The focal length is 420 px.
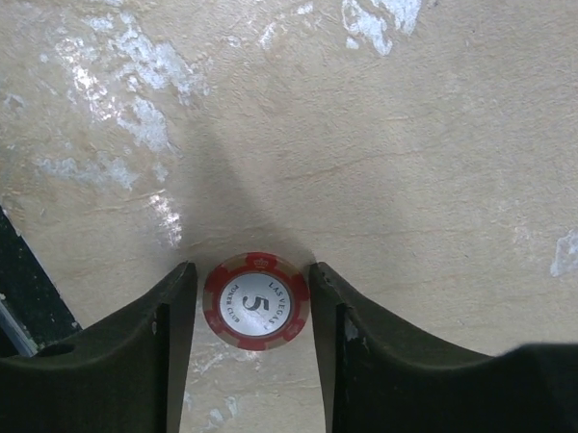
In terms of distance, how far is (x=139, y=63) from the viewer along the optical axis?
0.13 m

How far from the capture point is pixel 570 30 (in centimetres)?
13.5

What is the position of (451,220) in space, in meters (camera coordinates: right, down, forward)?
(0.056, 0.002, 0.151)

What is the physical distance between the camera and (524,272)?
158 millimetres

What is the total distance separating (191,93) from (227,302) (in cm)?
7.5

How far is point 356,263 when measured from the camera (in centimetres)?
15.4

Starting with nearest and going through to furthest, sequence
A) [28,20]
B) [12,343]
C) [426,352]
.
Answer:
1. [426,352]
2. [28,20]
3. [12,343]

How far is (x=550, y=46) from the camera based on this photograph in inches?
5.35

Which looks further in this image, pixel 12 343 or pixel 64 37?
pixel 12 343

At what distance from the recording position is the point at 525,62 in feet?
0.45

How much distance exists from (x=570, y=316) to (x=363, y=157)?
0.335ft

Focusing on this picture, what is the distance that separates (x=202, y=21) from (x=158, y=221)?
0.220ft

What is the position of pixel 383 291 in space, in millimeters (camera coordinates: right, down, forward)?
(35, 28, 157)

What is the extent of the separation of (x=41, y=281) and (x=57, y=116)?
0.222ft

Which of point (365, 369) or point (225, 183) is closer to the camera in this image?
point (365, 369)

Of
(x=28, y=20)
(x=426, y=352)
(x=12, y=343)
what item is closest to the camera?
(x=426, y=352)

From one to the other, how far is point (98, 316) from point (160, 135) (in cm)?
7.4

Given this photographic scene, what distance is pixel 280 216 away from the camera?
14.7 cm

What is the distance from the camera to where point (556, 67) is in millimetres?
138

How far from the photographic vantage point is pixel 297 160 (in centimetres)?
14.2

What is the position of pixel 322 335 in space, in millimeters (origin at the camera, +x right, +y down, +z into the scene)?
(9, 34, 118)

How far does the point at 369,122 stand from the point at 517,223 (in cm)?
6.5
